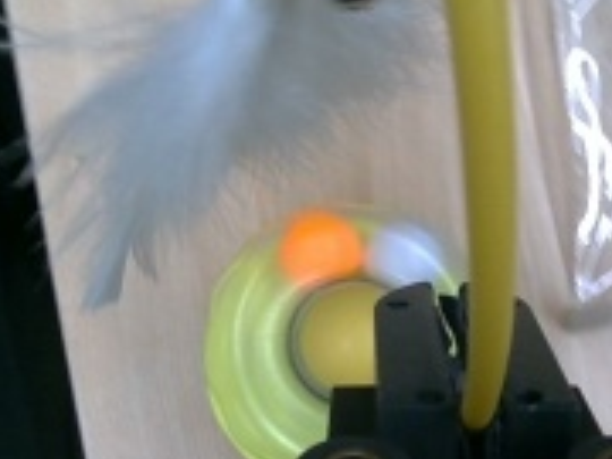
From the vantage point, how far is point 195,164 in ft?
1.012

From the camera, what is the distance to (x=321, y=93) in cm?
31.3

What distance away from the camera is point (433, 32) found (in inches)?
12.47

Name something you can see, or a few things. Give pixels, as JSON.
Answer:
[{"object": "orange ball", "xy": [321, 246]}, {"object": "thin yellow stick", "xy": [484, 141]}]

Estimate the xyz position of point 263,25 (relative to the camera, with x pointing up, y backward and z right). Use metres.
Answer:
(0.083, -0.313, -0.016)

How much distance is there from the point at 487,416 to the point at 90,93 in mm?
263

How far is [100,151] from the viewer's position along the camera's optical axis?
1.012 ft

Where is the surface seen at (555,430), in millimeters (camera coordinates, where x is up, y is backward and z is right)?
(-22, -79, 28)

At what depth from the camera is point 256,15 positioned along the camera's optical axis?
1.028 feet

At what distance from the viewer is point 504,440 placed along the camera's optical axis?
8.0 centimetres

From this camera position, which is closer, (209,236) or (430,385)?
(430,385)

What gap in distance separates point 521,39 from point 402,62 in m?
0.054

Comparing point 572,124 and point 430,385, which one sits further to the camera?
point 572,124

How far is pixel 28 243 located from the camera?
385 millimetres

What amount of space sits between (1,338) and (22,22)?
151 mm

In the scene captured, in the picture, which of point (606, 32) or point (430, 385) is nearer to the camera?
point (430, 385)

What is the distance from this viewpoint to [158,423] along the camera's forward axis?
30.1cm

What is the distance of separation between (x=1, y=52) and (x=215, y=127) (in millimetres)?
149
